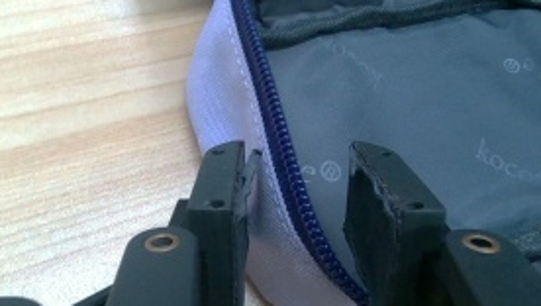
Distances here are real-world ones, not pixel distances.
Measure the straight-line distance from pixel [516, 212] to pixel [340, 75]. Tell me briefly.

Somewhere around 0.070 meters.

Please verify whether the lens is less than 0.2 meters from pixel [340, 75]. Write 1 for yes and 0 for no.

1

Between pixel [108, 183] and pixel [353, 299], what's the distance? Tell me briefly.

Close to 0.075 meters.

